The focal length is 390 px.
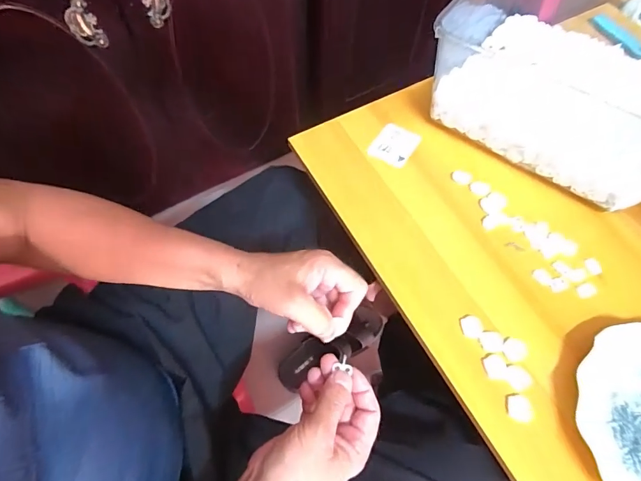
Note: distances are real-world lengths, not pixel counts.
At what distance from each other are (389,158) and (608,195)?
9.88 inches

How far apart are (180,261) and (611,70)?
614 mm

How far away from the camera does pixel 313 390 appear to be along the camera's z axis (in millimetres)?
374

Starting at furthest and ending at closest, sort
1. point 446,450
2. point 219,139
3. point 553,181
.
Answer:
1. point 219,139
2. point 553,181
3. point 446,450

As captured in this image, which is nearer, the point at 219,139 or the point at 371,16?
the point at 371,16

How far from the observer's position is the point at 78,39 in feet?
1.917

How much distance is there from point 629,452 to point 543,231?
0.747 ft

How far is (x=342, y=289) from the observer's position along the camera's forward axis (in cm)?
36.8

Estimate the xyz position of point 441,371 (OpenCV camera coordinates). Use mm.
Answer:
(121, 132, 400)

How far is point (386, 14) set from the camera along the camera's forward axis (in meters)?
0.896

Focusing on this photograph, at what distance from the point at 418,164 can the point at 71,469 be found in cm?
46.5

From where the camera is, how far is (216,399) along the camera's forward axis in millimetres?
463

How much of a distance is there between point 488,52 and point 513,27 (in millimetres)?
72

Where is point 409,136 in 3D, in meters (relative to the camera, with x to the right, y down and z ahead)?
(0.118, -0.139, 0.527)

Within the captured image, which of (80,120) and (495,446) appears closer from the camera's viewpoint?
(495,446)

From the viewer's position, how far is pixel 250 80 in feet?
3.328

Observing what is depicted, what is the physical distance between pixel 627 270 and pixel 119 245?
0.535 meters

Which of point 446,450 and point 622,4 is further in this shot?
point 622,4

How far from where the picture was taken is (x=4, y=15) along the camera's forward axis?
526 millimetres

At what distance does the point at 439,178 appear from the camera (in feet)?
1.646

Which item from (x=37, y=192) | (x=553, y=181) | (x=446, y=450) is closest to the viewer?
(x=37, y=192)

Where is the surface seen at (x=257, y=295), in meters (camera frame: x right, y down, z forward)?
(-0.057, 0.050, 0.352)

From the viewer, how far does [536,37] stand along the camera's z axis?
569 mm
